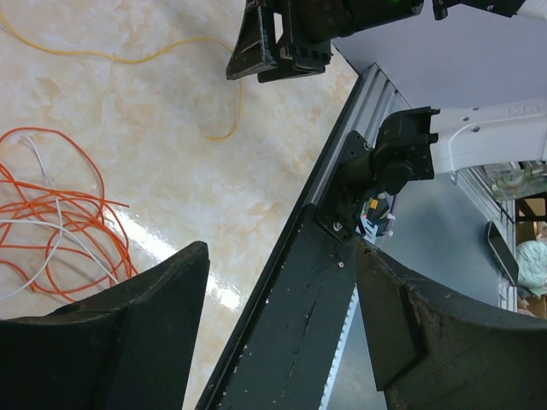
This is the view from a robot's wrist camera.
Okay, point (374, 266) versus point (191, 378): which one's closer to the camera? point (374, 266)
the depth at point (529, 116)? 13.0 inches
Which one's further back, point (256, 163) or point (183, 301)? point (256, 163)
